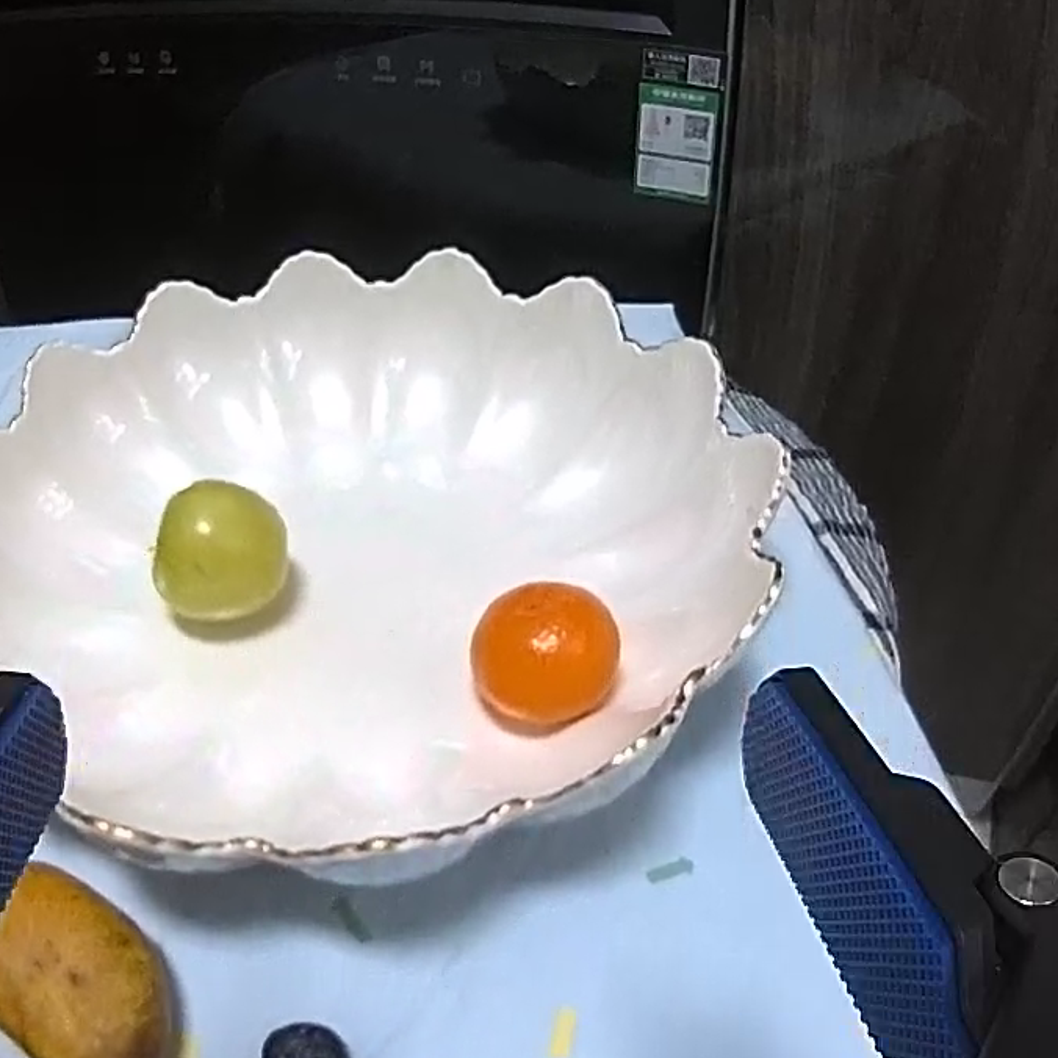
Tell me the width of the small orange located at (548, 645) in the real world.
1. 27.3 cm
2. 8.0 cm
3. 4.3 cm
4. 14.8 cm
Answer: 3
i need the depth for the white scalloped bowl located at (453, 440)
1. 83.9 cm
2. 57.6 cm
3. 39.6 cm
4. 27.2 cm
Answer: 3
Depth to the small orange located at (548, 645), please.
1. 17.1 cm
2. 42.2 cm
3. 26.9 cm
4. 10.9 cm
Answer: 3
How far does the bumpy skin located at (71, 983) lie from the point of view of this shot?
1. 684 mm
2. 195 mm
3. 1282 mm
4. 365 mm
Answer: 2
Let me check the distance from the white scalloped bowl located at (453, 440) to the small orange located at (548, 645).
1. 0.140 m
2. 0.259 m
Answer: 1
